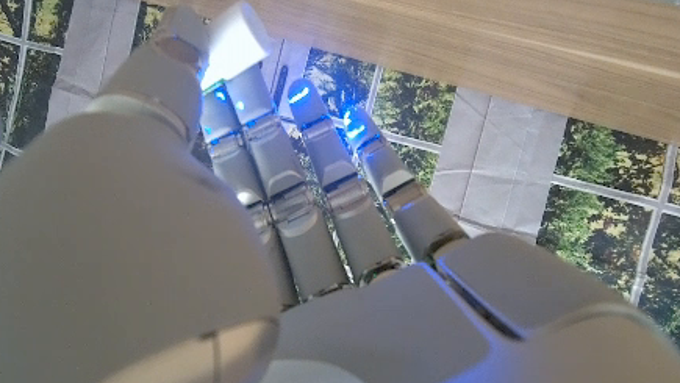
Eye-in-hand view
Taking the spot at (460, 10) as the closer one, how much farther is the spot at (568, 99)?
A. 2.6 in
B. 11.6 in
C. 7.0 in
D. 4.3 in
D.
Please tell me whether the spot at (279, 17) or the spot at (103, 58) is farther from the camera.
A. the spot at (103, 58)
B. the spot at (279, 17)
A.
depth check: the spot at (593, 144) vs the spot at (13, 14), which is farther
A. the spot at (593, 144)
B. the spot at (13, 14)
B.
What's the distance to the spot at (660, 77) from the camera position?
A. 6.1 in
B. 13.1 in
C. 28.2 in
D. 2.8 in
B.
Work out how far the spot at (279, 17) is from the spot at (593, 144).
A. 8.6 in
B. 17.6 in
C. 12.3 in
B.
